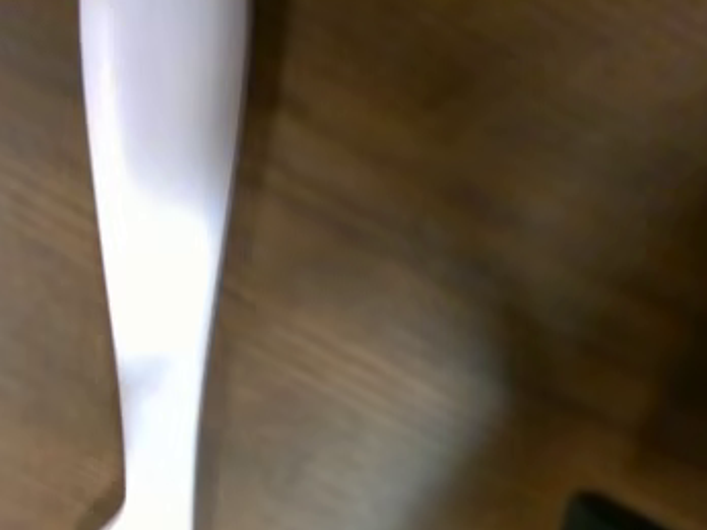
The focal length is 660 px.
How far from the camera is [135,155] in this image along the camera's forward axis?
0.303 ft

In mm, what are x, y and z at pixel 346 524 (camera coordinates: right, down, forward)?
(-2, 48, 121)

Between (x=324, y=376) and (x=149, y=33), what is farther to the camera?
(x=324, y=376)

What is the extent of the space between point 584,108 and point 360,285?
41 mm

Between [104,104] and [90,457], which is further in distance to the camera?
[90,457]

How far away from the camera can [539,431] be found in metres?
0.12

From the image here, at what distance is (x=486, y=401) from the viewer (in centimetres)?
11.5

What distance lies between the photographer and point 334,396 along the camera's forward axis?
0.370ft

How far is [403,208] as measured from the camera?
0.10 m

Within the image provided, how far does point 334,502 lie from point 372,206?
5.5 cm

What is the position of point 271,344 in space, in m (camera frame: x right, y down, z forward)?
(-0.014, 0.013, 0.109)

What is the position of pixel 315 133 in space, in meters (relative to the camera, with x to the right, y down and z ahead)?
(-0.006, -0.019, 0.099)

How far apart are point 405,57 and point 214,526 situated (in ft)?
0.29

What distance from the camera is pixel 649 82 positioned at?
100 mm

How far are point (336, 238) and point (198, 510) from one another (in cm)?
5.8

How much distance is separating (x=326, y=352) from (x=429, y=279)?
21 mm

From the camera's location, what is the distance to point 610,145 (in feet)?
0.34

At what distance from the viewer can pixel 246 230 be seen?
103 mm

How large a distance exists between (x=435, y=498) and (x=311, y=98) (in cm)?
7.3

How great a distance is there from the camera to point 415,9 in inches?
3.73

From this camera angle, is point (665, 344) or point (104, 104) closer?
point (104, 104)
